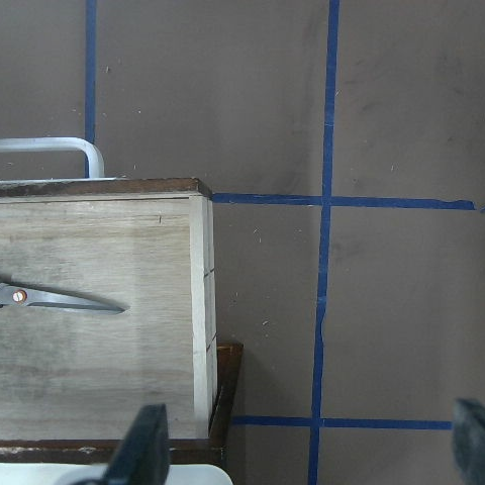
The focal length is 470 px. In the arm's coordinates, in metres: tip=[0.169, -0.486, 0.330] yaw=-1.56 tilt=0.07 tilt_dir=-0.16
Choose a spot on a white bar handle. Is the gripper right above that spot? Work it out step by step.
White bar handle: at (3, 146)
Where the gripper would land: (282, 289)
Error right in the picture ≈ -0.200 m
Error up in the picture ≈ 0.126 m
Picture right, in the arm's axes = (cos(yaw), sin(yaw)) = (cos(-1.56), sin(-1.56)) = (0.011, -1.000)
Picture up, in the arm's axes = (-sin(yaw), cos(yaw)) = (1.000, 0.011)
Move = error right × picture right + error up × picture up = -0.200 × (0.011, -1.000) + 0.126 × (1.000, 0.011) = (0.124, 0.201) m
Goal = tip + move = (0.169, -0.486) + (0.124, 0.201) = (0.293, -0.285) m
Distance to move = √(0.124² + 0.201²) = 0.236 m
Lined up (within 0.02 m)? 0.236 ≥ 0.02, so no
